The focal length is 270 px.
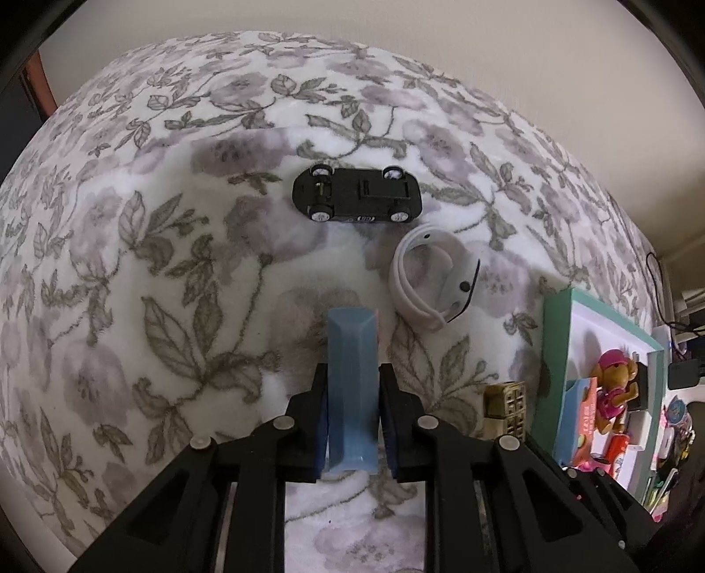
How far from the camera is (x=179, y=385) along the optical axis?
12.0cm

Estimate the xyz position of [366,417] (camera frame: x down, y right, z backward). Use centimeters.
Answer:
(4.1, 0.6, -9.1)

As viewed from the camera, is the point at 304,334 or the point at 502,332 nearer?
the point at 304,334

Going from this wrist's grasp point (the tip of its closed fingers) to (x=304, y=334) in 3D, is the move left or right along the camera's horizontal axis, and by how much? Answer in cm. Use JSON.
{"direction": "left", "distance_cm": 2.4}

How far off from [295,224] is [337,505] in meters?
0.16

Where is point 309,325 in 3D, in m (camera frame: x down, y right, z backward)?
(0.012, -0.022, -0.141)

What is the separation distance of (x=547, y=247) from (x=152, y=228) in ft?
0.98

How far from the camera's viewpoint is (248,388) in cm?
12.7

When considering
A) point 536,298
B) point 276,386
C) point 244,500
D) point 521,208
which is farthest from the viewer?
point 521,208

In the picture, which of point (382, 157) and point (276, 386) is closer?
point (276, 386)

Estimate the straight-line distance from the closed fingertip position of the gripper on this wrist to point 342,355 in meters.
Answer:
0.04

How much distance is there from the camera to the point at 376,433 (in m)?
0.09

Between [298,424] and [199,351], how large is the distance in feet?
0.27

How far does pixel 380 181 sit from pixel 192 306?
0.13 m

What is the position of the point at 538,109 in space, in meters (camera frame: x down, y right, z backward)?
(-0.272, 0.263, -0.236)

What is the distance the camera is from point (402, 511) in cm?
12.1

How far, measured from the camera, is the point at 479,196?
18.8 centimetres

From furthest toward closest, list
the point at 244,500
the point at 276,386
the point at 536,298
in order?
the point at 536,298
the point at 276,386
the point at 244,500

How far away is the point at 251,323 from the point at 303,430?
0.249 ft

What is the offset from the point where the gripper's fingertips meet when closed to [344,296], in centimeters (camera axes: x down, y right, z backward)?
(-3.8, -0.4, -1.7)

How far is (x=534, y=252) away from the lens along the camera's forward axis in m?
0.18

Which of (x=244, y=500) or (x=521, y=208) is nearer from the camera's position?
(x=244, y=500)

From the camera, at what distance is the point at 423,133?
0.20 metres

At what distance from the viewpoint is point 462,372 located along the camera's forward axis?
0.486 ft

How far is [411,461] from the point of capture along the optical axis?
66 mm

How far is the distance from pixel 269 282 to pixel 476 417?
146 millimetres

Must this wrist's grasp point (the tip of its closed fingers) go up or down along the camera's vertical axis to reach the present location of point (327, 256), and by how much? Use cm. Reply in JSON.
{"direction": "up", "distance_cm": 6.2}
